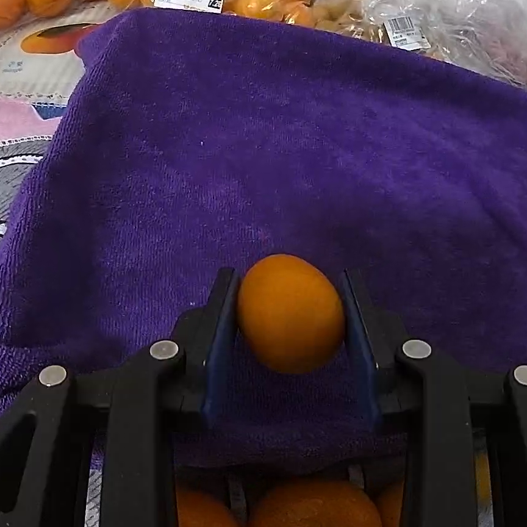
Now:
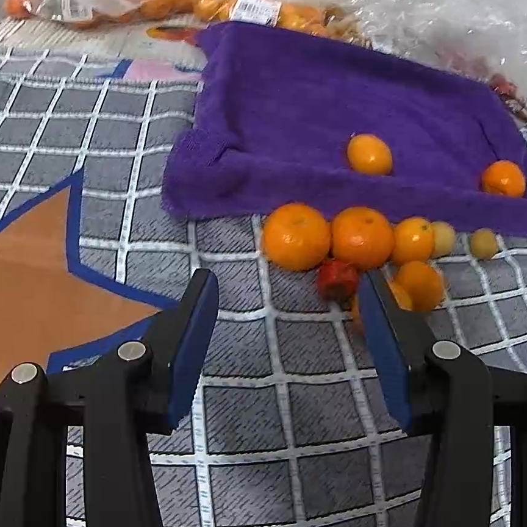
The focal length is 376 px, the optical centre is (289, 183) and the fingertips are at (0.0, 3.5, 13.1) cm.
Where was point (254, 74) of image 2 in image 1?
[157, 111]
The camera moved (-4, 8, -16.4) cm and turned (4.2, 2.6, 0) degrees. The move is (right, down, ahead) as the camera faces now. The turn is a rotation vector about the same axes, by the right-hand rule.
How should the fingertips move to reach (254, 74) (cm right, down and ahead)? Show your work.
Same point in image 1: (157, 111)
Lens distortion: small
Corrected for the turn = (157, 111) rotated by (-4.2, -2.6, 0) degrees = (139, 138)
Disparity in x = 139 - 254 = -115 px
Pixels from centre = 139 - 289 = -150 px
Depth = (focal length × move right - pixels from centre × move ahead) / disparity = (376 × (-4) - (-150) × (-16.4)) / (-115) = (-1504 - 2460) / (-115) = -3964 / (-115) = 34.5 cm
Right of the camera ≈ -3.2 cm
Down from the camera ≈ -10.3 cm
From the fingertips = (right, down, depth) - fingertips = (-3.2, -10.3, 34.5) - (0.0, 3.5, 13.1) = (-3.2, -13.8, 21.4) cm
Is that point where the fingertips would close? no
